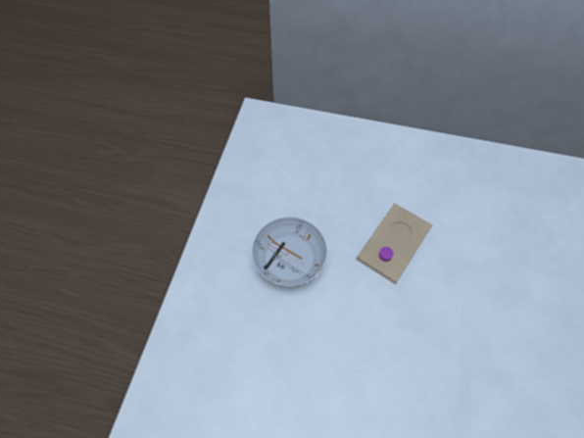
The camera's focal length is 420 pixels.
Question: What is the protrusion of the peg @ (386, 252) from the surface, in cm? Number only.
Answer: 1.2

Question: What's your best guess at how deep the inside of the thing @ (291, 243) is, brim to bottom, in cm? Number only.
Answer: 3.0

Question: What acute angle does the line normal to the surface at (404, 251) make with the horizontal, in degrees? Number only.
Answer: 90

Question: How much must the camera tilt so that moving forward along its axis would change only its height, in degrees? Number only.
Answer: 29

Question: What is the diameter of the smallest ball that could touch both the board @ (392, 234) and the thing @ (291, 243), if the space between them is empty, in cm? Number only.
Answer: 5.4

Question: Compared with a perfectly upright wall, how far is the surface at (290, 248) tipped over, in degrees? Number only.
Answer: 90

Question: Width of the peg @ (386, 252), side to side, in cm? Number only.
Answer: 2.2

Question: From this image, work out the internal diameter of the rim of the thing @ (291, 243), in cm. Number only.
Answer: 11.6

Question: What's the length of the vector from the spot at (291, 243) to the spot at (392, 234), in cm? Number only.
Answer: 17.0

